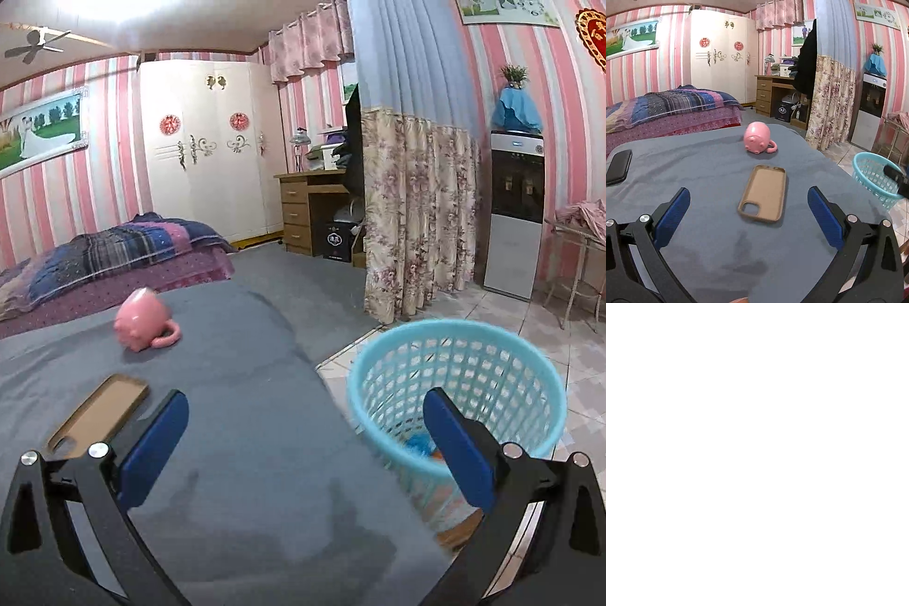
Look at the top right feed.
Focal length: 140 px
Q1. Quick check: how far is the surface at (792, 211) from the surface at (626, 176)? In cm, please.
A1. 40.6 centimetres or so.

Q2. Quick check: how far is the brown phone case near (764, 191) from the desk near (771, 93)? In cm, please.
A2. 226.8 centimetres or so.

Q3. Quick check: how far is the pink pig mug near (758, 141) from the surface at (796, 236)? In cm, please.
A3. 25.4 centimetres or so.

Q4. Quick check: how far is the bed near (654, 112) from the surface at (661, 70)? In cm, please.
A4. 204.9 centimetres or so.

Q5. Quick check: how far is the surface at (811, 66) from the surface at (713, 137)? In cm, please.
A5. 155.3 centimetres or so.

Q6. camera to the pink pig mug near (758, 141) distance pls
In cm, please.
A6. Around 38.0 centimetres.

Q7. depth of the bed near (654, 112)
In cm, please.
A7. 89.6 centimetres.

